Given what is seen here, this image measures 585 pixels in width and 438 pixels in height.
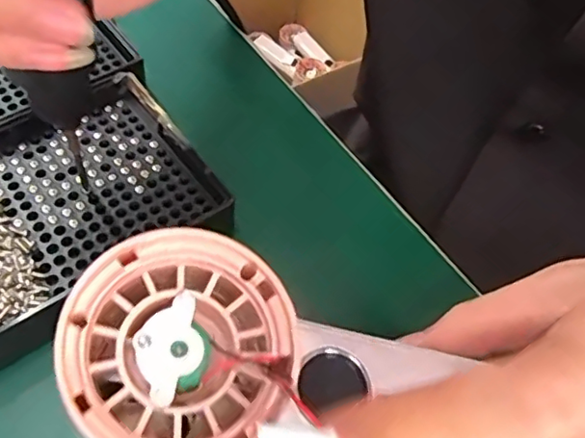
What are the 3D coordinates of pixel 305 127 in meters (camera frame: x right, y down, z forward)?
(0.006, -0.046, 0.291)

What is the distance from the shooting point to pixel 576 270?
189mm

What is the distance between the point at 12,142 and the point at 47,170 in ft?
0.073

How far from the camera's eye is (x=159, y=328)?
15.6 cm

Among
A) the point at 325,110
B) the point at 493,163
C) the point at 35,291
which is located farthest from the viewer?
the point at 325,110

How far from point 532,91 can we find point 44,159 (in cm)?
20.7

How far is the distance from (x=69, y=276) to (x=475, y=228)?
0.188 metres

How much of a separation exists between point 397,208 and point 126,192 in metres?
0.119

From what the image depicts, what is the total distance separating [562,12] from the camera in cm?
22.5

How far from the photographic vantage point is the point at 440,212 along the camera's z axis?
0.949 ft

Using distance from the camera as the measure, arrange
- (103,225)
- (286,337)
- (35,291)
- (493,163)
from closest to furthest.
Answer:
(286,337) → (35,291) → (103,225) → (493,163)

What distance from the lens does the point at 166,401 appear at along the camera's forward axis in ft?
0.489

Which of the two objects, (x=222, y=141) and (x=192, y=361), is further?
(x=222, y=141)

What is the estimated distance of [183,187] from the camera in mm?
234

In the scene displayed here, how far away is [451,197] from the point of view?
0.288m

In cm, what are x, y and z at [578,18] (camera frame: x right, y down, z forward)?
(10.3, -7.3, 22.2)

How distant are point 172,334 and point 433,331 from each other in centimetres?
8.7

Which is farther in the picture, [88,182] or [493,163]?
[493,163]

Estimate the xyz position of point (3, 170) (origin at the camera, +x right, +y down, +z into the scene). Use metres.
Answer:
(-0.119, -0.020, 0.224)

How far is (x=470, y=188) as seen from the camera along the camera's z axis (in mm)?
285

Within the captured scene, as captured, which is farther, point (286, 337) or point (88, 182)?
point (88, 182)

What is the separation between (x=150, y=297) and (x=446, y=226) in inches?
6.87

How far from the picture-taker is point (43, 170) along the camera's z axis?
227mm
